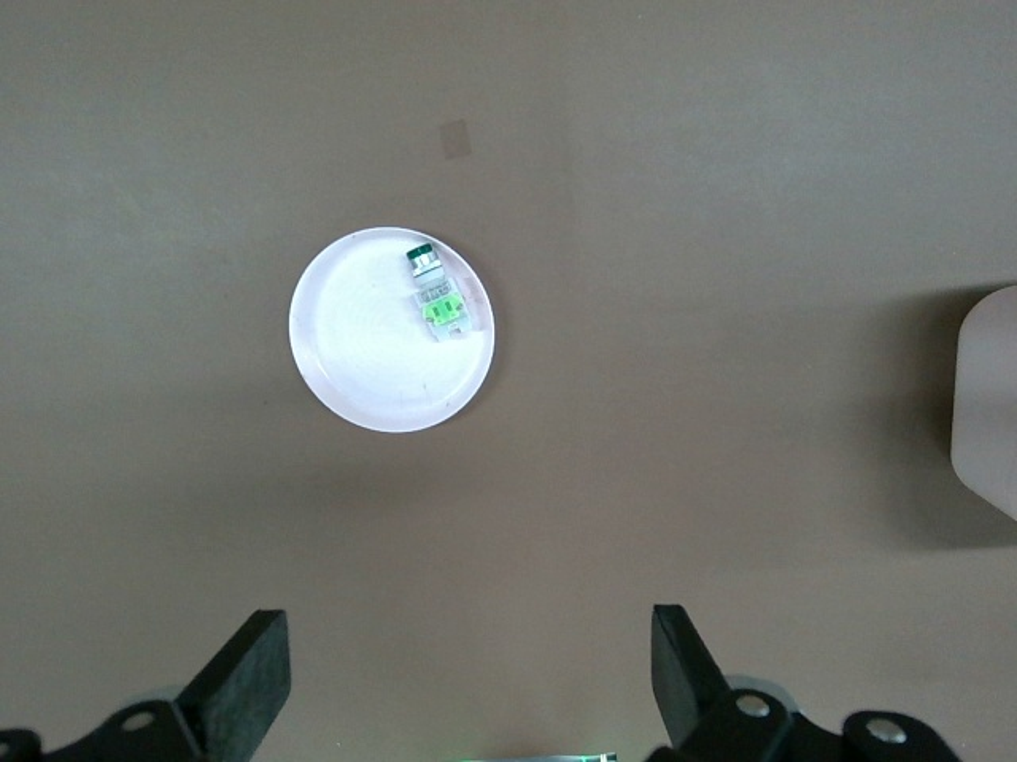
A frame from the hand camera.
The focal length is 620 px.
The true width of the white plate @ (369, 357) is 0.184 metres.
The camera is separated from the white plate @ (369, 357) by 0.571 metres.
